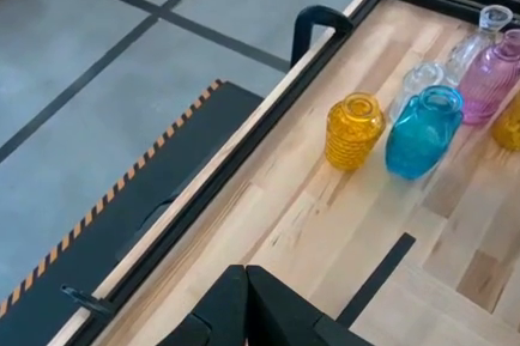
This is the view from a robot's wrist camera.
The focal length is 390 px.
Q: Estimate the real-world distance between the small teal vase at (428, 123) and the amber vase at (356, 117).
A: approx 80 mm
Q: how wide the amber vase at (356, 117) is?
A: Close to 66 mm.
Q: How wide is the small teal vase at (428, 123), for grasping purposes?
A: Approximately 65 mm.
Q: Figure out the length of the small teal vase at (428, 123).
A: 122 mm.
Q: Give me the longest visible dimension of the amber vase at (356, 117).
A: Best guess, 102 mm.
